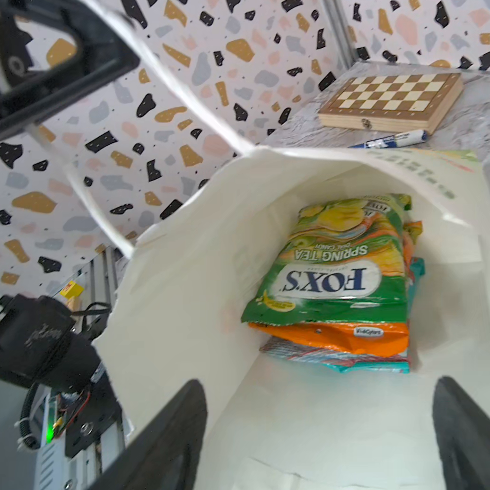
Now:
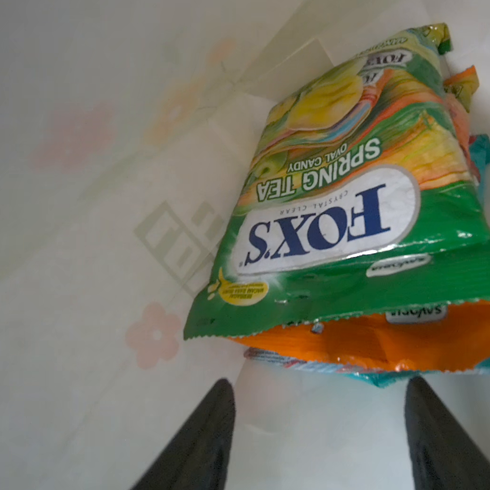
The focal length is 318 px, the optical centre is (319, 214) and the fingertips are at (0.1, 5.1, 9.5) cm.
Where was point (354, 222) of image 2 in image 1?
[348, 282]
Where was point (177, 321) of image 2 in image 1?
[237, 312]
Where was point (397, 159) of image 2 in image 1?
[374, 258]
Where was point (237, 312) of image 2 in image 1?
[276, 313]
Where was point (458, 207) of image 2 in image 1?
[396, 286]
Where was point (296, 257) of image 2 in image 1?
[314, 292]
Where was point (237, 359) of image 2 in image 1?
[255, 351]
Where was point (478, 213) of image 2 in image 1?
[404, 291]
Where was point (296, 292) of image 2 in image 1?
[312, 309]
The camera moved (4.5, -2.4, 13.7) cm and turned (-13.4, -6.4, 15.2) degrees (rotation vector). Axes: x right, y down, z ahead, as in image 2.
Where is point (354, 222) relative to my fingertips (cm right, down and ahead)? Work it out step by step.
In image 1: (348, 282)
Lens distortion: small, but non-square pixels can throw off triangulation
Depth by eye ≈ 13.4 cm
Right of the camera = (x - centre x) × depth / focal length = (354 - 319) × 13.4 / 318 = 1.5 cm
Down from the camera = (y - centre y) × depth / focal length = (222 - 214) × 13.4 / 318 = 0.3 cm
From the fingertips = (right, down, depth) - fingertips = (1.5, 0.3, 13.4) - (0.1, 5.1, 9.5) = (1.4, -4.8, 3.9) cm
Would the fingertips close on that exact spot? no
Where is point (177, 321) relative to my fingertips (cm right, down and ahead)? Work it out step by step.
In image 1: (237, 312)
Lens distortion: small
Without the rotation = (237, 312) rotated by (13.4, 6.4, -15.2) degrees = (294, 247)
Disparity in x = 294 - 177 = 117 px
Pixels from centre = 294 - 319 = -25 px
Depth = (focal length × move right - pixels from centre × move ahead) / disparity = (318 × 4.5 - (-25) × 13.7) / 117 = (1431 - (-342.5)) / 117 = 1773.5 / 117 = 15.2 cm
Right of the camera ≈ -6.8 cm
Down from the camera ≈ 4.7 cm
From the fingertips = (right, down, depth) - fingertips = (-6.8, 4.7, 15.2) - (0.1, 5.1, 9.5) = (-6.9, -0.4, 5.7) cm
Would the fingertips close on that exact spot? no
